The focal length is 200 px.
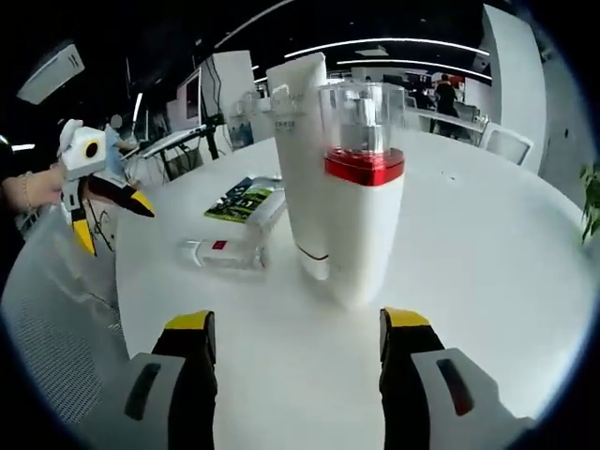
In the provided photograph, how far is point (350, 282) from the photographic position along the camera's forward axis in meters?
0.14

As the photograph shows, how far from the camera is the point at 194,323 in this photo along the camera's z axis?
83mm

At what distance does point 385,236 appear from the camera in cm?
11.2

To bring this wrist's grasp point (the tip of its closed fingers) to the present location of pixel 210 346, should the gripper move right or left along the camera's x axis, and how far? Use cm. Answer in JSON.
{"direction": "left", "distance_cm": 5.3}

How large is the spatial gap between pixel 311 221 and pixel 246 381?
140 millimetres

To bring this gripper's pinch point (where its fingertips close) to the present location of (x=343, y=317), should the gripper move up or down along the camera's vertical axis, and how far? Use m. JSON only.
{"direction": "down", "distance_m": 0.024}

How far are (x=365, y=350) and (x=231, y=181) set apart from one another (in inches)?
17.02

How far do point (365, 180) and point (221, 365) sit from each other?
0.570 ft

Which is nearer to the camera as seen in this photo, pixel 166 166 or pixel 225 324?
pixel 225 324

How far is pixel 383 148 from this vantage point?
0.282 ft

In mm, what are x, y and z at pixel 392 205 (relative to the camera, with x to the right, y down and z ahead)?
(52, -11, 100)

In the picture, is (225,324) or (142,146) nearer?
(225,324)

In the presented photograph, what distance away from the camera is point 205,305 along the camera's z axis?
0.594ft

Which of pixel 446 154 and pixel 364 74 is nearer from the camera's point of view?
pixel 446 154

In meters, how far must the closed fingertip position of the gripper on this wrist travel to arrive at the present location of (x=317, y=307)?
0.05

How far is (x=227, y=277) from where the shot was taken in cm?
21.0

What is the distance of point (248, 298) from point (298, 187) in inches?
4.74

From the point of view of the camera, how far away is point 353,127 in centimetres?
8.5

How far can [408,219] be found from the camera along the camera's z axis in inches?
9.73

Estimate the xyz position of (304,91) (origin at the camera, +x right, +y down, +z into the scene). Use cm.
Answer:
(0.4, -8.0, 9.8)

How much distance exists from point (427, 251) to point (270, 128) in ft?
12.46

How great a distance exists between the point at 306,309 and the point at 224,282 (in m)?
0.10

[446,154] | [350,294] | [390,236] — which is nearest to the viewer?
[390,236]

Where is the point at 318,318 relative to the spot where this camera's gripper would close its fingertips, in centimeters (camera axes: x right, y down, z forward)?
(0.7, 2.5, 3.2)

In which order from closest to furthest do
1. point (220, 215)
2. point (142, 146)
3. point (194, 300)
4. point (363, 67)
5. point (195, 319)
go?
point (195, 319)
point (194, 300)
point (220, 215)
point (142, 146)
point (363, 67)

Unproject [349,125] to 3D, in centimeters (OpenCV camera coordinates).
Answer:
(2.6, -5.0, 8.7)

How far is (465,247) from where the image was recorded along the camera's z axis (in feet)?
0.61
